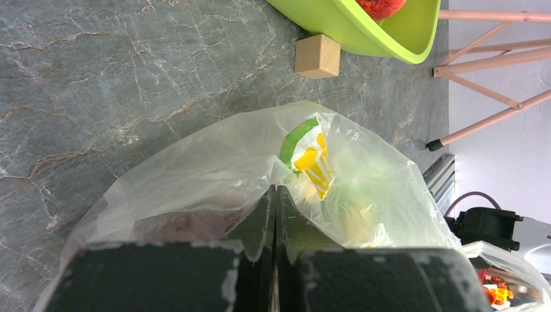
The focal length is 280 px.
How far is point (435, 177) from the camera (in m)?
0.61
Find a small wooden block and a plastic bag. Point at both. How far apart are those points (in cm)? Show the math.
Small wooden block: pixel (318, 49), depth: about 24.1 cm
Plastic bag: pixel (507, 263), depth: about 38.0 cm
Difference across the image: about 36.5 cm
Depth difference = 38.0 - 24.1 = 13.9 cm
Total distance = sqrt(difference across the image^2 + depth difference^2) = sqrt(36.5^2 + 13.9^2) = 39.1 cm
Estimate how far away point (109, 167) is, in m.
0.16
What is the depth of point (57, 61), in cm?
13.9
